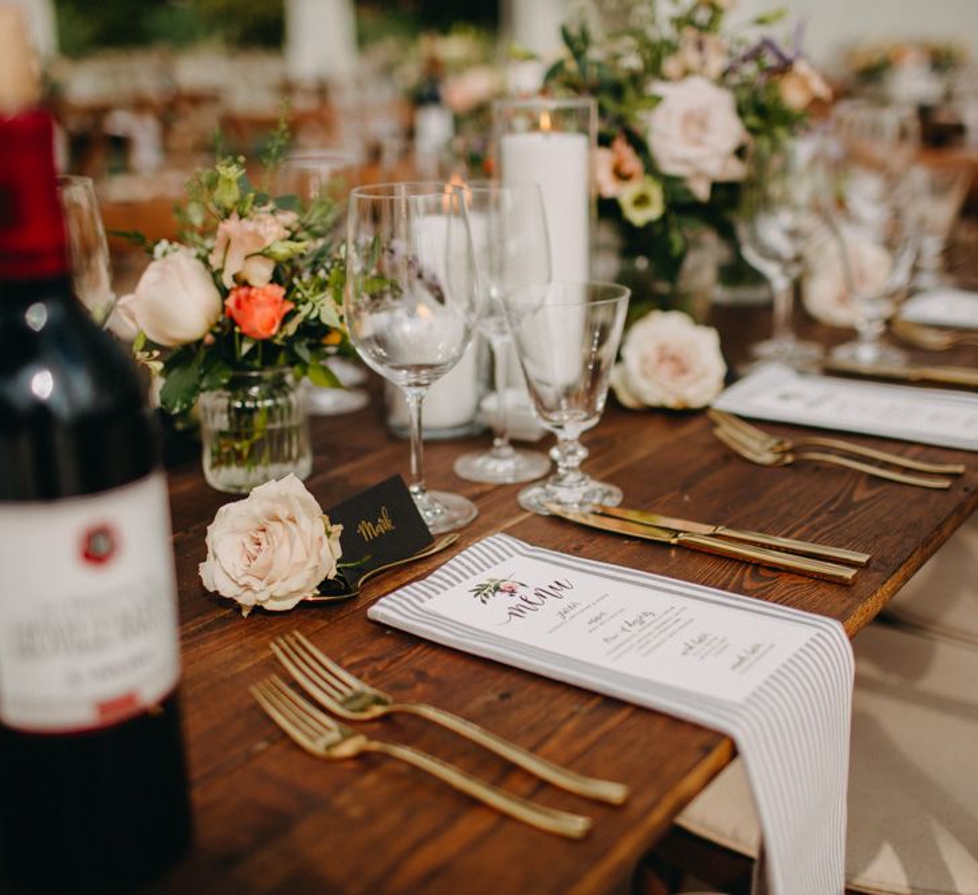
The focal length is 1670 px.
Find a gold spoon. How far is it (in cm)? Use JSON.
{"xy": [385, 568], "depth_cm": 95.0}
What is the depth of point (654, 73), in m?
1.432
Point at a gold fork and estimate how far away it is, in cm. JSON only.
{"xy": [381, 703], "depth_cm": 80.6}
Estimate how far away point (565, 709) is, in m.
0.810
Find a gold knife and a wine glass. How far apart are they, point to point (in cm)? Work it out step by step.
Gold knife: pixel (713, 546), depth ≈ 96.9 cm
Wine glass: pixel (413, 303), depth ≈ 100.4 cm
Difference in the image plane ≈ 22.6 cm
Depth difference = 100.4 - 96.9 = 3.5 cm
Total distance = √(difference in the image plane² + depth difference²) = √(22.6² + 3.5²) = 22.9 cm
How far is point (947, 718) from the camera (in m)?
1.207
